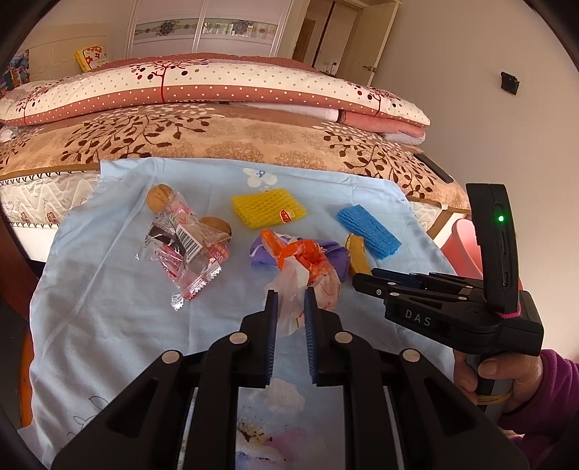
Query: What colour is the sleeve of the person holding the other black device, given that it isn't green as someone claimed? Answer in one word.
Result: Purple
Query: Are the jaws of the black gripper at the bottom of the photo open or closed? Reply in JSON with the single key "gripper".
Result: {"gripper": "open"}
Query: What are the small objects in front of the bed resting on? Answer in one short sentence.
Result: They are resting on a surface covered with a light blue cloth.
Query: Who's closer to the camera, the orange-and-white plastic bag at <308, 267> or the surface at <405, 89>? Answer in a sentence.
Result: Measured from the camera, the closer of the orange-and-white plastic bag at <308, 267> and the surface at <405, 89> is the orange-and-white plastic bag at <308, 267>.
Query: Which one's nearer, the surface at <241, 234> or the surface at <409, 296>? Answer in a sentence.
Result: Between the surface at <241, 234> and the surface at <409, 296>, the one that comes first in depth is the surface at <409, 296>.
